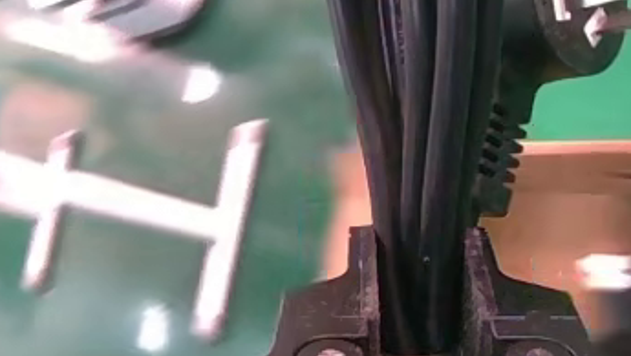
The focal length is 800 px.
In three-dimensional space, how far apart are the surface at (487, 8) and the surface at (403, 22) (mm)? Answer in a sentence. Between the surface at (487, 8) and the surface at (403, 22), the distance is 15 millimeters.
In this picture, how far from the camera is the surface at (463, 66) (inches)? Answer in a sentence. The estimated depth of the surface at (463, 66) from the camera is 5.4 inches.
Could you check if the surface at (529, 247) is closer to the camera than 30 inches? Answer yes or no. Yes.
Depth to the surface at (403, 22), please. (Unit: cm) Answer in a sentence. The distance between the lens and the surface at (403, 22) is 14.4 centimeters.
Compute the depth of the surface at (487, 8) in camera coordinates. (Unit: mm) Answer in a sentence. The estimated depth of the surface at (487, 8) from the camera is 136 millimeters.
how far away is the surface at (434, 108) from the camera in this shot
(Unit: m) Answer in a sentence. The surface at (434, 108) has a depth from the camera of 0.142 meters.
